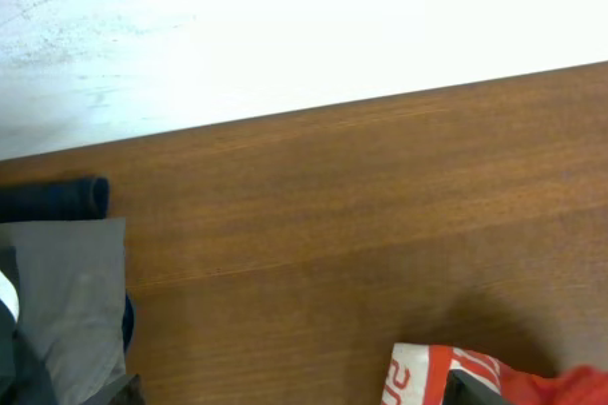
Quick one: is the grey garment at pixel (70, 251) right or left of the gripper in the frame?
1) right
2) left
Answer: 2
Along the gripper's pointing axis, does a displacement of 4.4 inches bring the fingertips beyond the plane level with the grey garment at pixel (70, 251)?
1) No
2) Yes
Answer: 1
